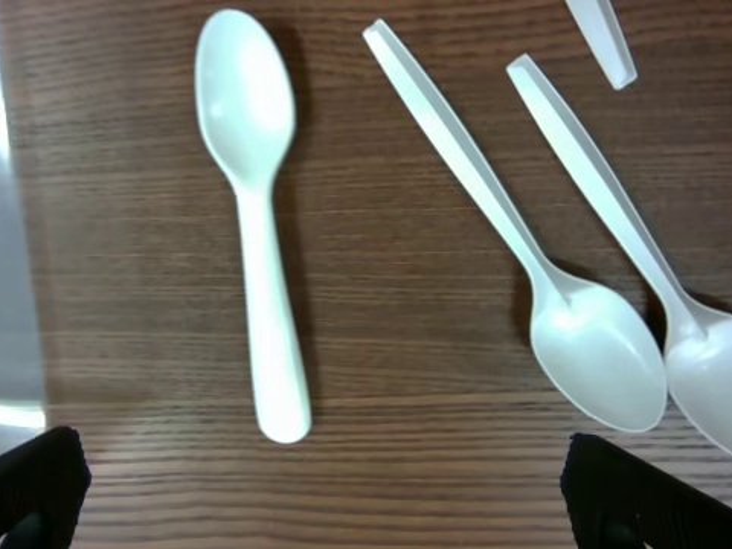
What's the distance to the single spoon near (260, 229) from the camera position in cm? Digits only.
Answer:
17.2
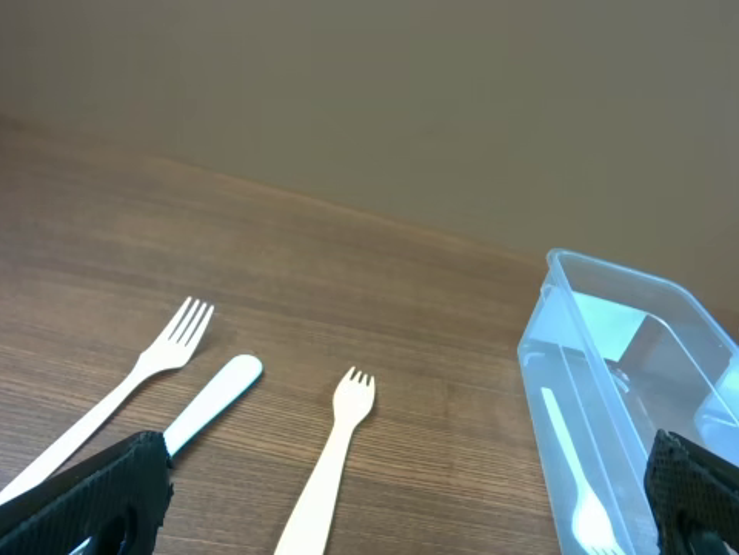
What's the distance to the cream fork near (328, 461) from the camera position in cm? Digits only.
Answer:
29.7
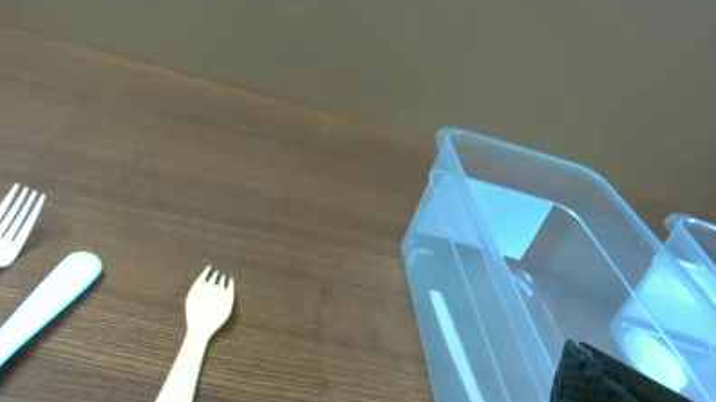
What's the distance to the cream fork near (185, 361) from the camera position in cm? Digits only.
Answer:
30.0
